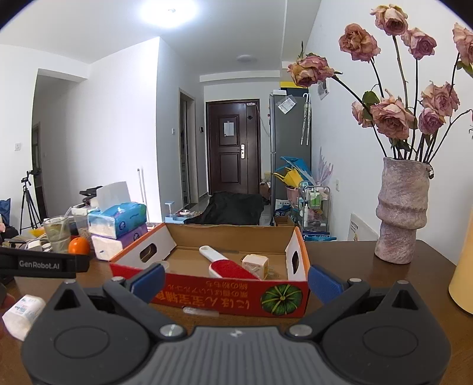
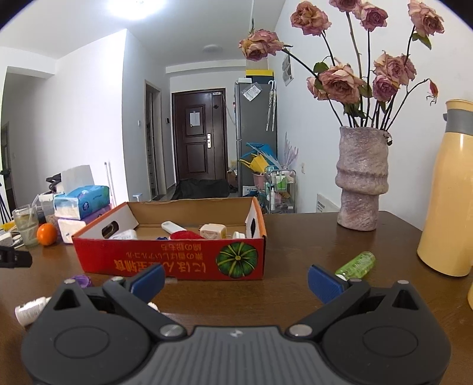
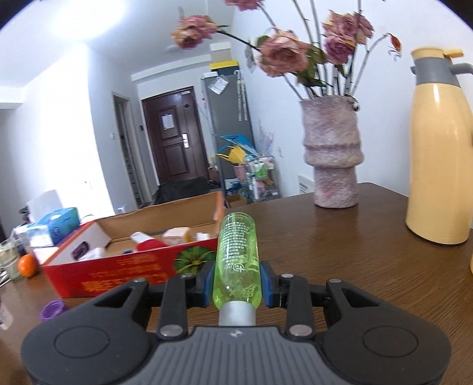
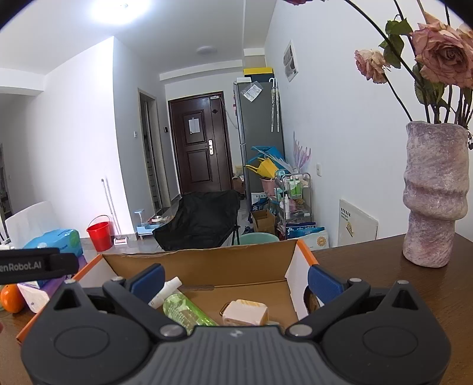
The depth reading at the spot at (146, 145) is 319 centimetres.
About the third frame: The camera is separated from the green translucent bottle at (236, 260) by 13 centimetres.
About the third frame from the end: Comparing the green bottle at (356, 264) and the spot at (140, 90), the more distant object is the spot at (140, 90).
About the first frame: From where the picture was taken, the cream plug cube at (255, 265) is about 38 centimetres away.
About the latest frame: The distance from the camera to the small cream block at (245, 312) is 21 centimetres.
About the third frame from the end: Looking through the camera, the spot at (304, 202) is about 173 centimetres away.
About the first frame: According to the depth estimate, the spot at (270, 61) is 323 centimetres from the camera.
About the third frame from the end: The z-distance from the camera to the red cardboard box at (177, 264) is 30 centimetres.
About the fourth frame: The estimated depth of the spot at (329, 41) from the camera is 88 centimetres.
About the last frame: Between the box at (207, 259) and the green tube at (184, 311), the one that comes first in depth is the green tube.
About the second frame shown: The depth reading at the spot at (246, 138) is 282 centimetres.
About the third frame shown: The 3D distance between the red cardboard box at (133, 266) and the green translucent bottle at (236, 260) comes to 19 centimetres.
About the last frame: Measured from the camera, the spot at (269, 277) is 32 centimetres away.
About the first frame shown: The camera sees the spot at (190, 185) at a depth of 391 centimetres.
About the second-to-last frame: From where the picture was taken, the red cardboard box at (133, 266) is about 26 centimetres away.
